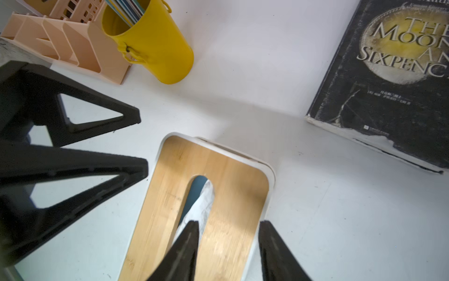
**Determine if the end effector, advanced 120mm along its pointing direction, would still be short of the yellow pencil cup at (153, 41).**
Yes

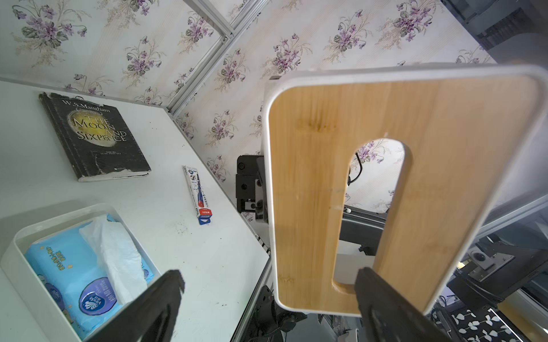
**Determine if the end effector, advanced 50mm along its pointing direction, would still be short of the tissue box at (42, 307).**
Yes

